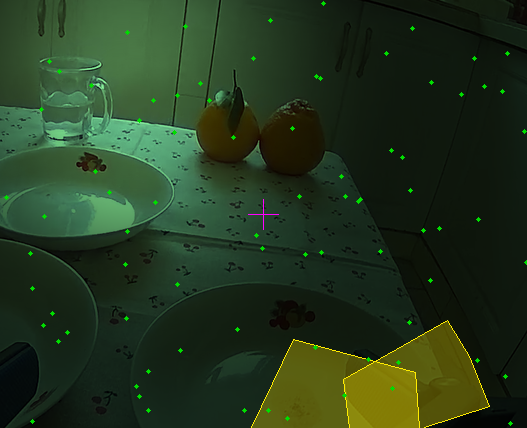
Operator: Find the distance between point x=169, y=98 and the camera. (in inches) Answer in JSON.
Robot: {"value_in": 51.0}
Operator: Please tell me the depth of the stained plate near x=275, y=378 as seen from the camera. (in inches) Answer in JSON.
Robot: {"value_in": 11.2}
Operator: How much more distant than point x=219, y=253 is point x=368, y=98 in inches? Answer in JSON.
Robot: {"value_in": 36.2}
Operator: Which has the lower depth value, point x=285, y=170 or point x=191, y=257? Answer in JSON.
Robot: {"value": "point x=191, y=257"}
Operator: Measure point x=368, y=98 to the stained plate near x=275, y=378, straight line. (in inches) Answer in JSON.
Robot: {"value_in": 46.0}
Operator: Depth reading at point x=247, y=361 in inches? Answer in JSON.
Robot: {"value_in": 11.5}
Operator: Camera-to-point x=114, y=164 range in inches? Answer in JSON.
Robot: {"value_in": 18.5}
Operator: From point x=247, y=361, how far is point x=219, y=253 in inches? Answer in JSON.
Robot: {"value_in": 5.2}
